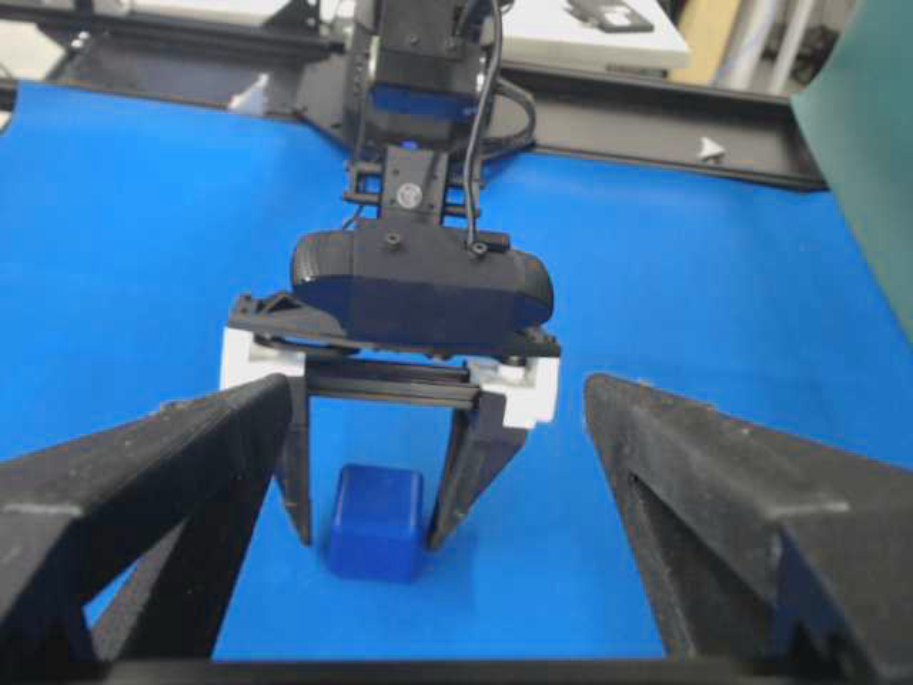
Compute the depth of the block @ (375, 523) in camera coordinates. No need to be exact. -> Roughly 42 cm from the viewpoint.
How wide does the hand have to open to take the block @ (375, 523)? No need to be exact. -> Best guess: 4 cm.
